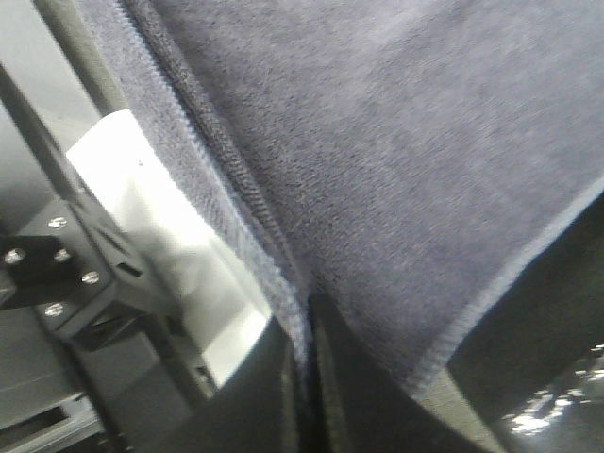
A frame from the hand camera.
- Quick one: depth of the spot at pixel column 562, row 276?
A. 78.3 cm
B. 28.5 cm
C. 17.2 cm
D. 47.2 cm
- B
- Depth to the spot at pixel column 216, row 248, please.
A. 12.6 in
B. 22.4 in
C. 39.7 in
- B
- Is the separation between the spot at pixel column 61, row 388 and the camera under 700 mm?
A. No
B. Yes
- B
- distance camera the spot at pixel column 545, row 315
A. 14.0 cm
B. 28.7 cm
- B
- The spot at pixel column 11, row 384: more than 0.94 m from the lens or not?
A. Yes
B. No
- B
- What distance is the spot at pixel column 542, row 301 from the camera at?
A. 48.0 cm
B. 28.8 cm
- B
